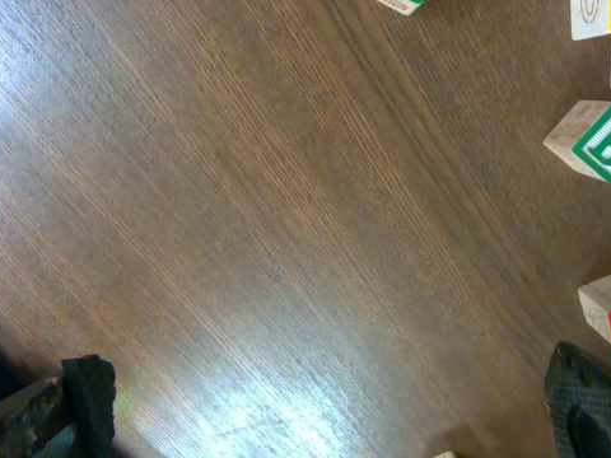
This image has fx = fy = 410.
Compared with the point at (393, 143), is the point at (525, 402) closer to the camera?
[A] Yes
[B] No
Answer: B
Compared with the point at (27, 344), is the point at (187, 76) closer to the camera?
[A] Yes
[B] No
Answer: A
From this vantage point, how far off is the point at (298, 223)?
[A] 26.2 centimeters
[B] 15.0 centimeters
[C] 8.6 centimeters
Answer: A
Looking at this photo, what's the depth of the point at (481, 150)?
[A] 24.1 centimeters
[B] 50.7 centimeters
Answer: A
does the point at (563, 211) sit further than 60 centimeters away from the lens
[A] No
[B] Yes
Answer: A
